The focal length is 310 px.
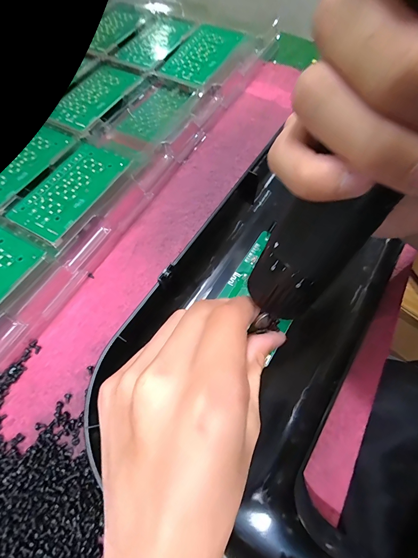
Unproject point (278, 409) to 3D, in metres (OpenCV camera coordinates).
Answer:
(0.051, 0.097, 0.228)

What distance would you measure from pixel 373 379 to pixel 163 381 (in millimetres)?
184

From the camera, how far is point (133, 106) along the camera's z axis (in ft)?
1.14

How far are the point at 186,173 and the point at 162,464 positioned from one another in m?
0.27

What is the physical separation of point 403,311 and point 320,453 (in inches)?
16.54

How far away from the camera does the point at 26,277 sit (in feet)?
0.81

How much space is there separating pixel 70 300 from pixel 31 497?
0.14 meters

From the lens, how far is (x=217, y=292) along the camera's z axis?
0.839 ft

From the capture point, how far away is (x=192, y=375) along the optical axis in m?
0.12

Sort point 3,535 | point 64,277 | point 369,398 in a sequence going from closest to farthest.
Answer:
1. point 3,535
2. point 369,398
3. point 64,277

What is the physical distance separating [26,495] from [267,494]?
15.0cm

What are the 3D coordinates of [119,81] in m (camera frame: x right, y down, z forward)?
(-0.102, -0.224, 0.349)

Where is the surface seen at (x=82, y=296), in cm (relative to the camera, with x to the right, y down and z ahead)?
(-10.7, 1.5, 25.9)

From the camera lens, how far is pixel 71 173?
29.0cm

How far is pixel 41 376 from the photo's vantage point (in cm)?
23.2

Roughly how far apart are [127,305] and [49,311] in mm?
62

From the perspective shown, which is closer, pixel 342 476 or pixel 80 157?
pixel 342 476

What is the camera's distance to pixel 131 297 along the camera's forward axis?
0.26 meters

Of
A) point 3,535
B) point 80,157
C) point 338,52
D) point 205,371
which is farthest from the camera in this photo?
point 80,157

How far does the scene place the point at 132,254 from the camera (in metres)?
0.28

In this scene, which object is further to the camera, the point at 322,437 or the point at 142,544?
the point at 322,437

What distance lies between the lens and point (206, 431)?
107mm
